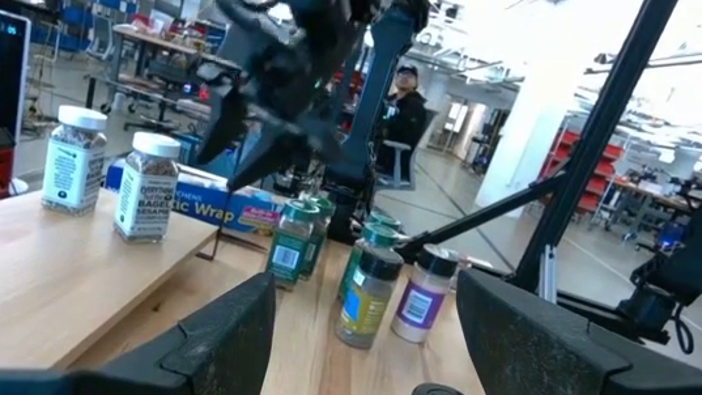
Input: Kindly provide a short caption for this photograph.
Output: Robotic arm above seasoning jars in a workshop
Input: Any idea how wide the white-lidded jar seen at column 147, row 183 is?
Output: About 0.055 m across.
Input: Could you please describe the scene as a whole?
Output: Two white-lidded jars stand on a raised wooden surface at the left, while a group of jars with green and black lids stands on a lower wooden surface near a blue box of plastic wrap. A blurred dark robotic arm extends over them, and the black fingers of the gripper appear along the bottom edge. In the background, a person wearing a cap is near a chair in a bright, open room containing workbenches and red bins.
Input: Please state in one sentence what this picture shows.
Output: The picture shows several seasoning jars and a box of plastic wrap on wooden surfaces, viewed between dark gripper fingers, with a robotic arm above them and a large workspace behind.
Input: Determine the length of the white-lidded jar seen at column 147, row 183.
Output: Around 0.115 m, longest side.
